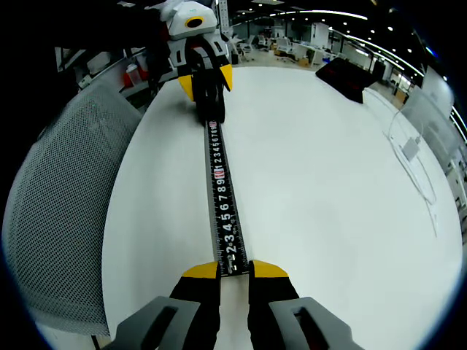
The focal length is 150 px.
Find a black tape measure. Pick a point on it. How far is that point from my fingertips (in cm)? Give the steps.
Where the fingertips would meet: at (238, 256), depth ≈ 12.5 cm
Black tape measure: at (232, 259), depth ≈ 11.5 cm
Ahead = object depth - fingertip depth = 11.5 - 12.5 = -1.0 cm
Right of the fingertips ≈ -0.6 cm
Down from the fingertips ≈ -0.3 cm
Distance = √(ahead² + right² + down²) = √((-1.0)² + (-0.6)² + (-0.3)²) = 1.2 cm
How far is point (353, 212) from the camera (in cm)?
14.2
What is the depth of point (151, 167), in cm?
19.2
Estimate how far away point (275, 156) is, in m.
0.189
